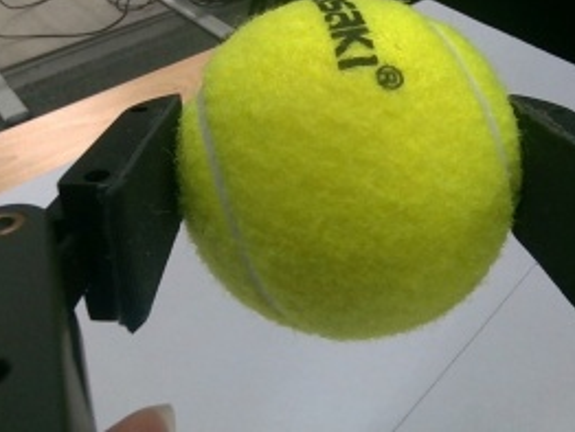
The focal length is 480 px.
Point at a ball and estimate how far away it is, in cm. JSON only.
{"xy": [347, 163], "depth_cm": 7.9}
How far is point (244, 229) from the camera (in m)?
0.086
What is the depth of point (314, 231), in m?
0.082
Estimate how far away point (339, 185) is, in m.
0.080
